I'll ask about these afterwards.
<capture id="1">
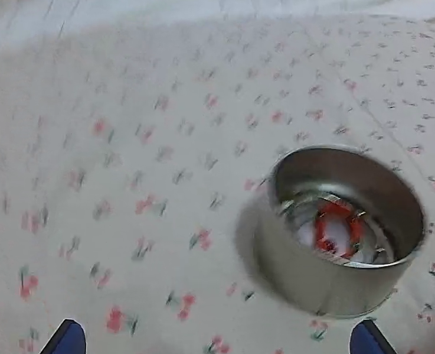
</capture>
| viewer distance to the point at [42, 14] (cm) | 52.6 |
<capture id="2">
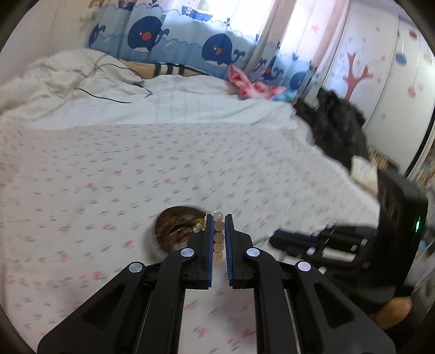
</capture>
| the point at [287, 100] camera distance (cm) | 99.4 |
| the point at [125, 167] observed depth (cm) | 30.8 |
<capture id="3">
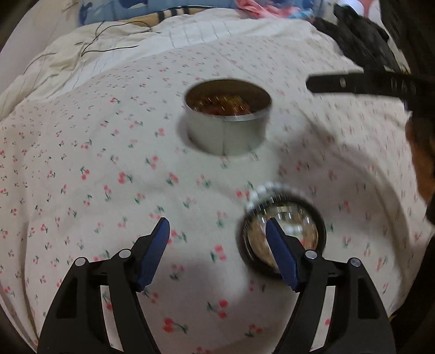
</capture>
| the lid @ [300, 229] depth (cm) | 13.5 |
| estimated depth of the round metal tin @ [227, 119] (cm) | 14.2 |
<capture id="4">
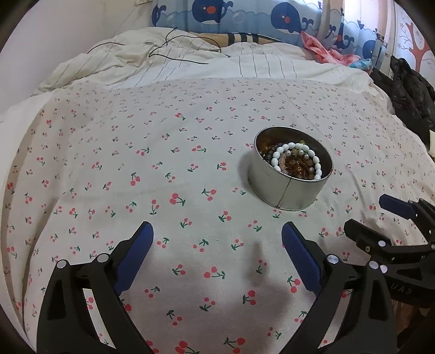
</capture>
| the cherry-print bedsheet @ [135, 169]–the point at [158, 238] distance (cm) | 9.9 |
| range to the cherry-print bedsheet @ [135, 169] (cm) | 20.3 |
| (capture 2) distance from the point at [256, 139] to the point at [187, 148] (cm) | 27.0 |
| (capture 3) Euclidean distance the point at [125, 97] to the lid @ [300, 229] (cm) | 31.5 |
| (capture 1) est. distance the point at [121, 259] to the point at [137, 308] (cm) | 3.4 |
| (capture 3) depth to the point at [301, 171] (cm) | 17.0 |
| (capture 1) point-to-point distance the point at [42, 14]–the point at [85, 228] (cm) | 48.3 |
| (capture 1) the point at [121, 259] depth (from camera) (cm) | 21.3 |
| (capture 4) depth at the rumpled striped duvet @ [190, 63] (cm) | 53.0 |
